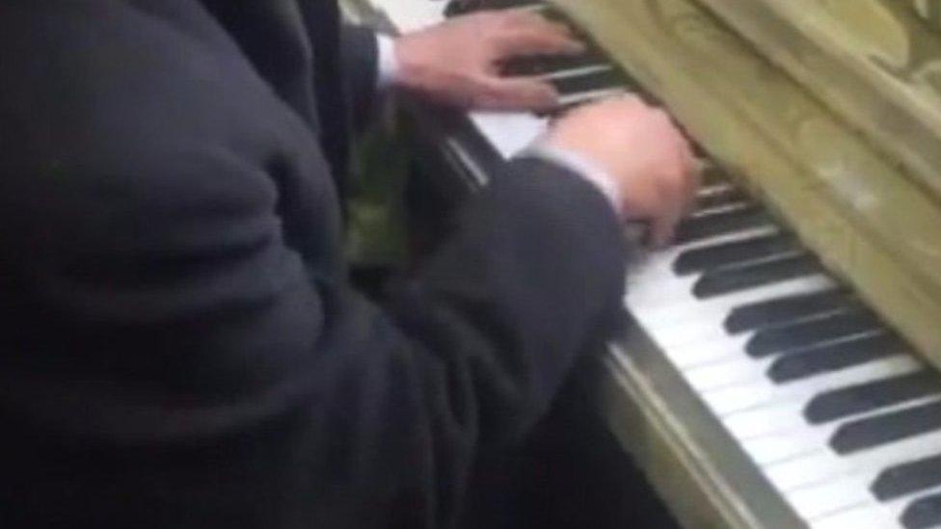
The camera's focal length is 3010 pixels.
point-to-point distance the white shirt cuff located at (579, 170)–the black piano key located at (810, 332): 0.20 m
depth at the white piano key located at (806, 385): 2.00 m
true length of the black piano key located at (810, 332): 0.09 m
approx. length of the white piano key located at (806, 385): 0.14 m
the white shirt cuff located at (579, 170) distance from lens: 2.10 m
